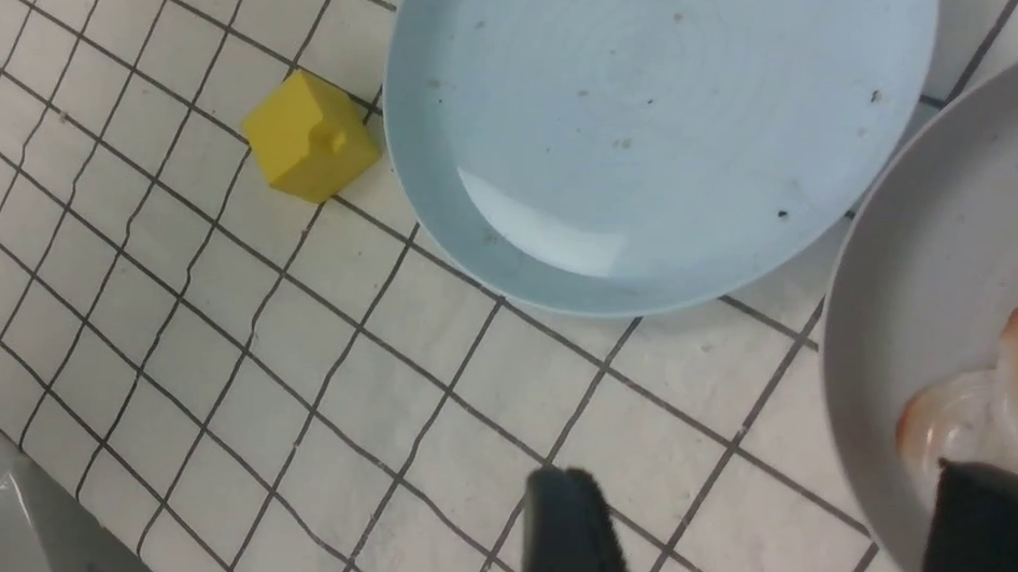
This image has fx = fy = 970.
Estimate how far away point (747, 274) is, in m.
0.303
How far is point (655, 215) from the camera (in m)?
0.334
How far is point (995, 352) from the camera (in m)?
0.274
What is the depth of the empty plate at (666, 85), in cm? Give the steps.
Actual size ≈ 17.9 cm
Opposite edges: (384, 110), (913, 110)
Size in the image = 913 − 384 = 529 px
Distance from the camera = focal length × actual size / size in the image = 970 × 17.9 / 529 = 32.8 cm
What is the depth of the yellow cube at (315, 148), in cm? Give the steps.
Actual size ≈ 4.7 cm
Opposite edges: (270, 94), (346, 185)
Size in the image = √((346 − 270)² + (185 − 94)²) = 119 px
Distance from the camera = focal length × actual size / size in the image = 970 × 4.7 / 119 = 38.3 cm
